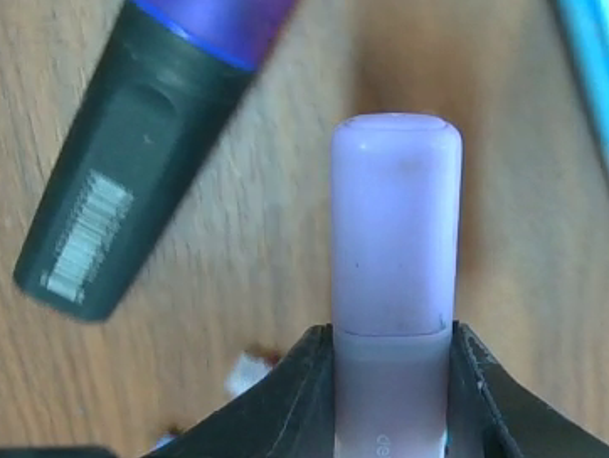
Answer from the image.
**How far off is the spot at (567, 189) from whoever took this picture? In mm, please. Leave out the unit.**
148

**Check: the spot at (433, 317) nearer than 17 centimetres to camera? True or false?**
True

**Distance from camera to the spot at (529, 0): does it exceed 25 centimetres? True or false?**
False

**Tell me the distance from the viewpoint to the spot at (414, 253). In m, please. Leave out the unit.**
0.12

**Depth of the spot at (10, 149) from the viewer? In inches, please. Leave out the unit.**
6

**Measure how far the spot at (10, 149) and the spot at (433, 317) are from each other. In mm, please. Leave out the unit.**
103

